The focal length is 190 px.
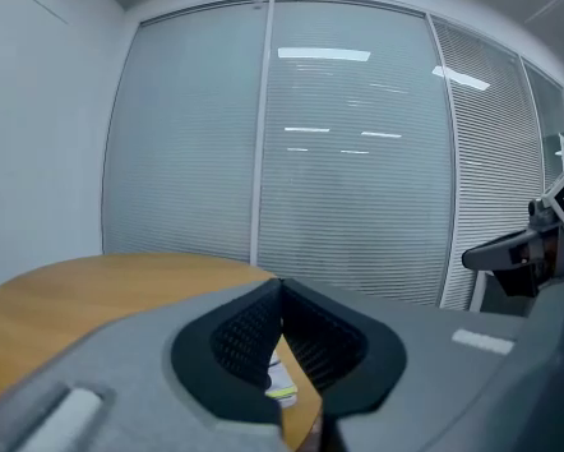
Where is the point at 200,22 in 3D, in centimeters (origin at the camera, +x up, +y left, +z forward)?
(132.9, 56.4, 78.1)

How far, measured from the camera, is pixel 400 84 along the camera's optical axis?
782mm

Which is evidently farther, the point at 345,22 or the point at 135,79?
the point at 135,79

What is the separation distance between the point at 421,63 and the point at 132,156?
74.62 inches

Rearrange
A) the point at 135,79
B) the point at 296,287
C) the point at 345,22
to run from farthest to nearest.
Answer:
1. the point at 135,79
2. the point at 345,22
3. the point at 296,287

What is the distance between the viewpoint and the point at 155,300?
515 millimetres

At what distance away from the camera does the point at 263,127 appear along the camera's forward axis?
87.5 cm

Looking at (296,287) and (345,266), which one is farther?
(345,266)

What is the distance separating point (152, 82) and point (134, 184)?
677 mm

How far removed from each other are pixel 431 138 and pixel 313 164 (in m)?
0.698

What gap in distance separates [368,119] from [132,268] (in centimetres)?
130.5

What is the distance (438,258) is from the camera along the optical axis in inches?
36.46

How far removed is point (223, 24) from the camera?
78.0cm

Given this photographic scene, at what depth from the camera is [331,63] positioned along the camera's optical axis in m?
0.791

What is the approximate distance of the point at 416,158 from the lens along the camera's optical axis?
2.785 feet

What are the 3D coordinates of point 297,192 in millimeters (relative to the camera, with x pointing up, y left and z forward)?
(163, -78, 921)

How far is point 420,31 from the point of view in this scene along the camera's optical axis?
68.6 cm
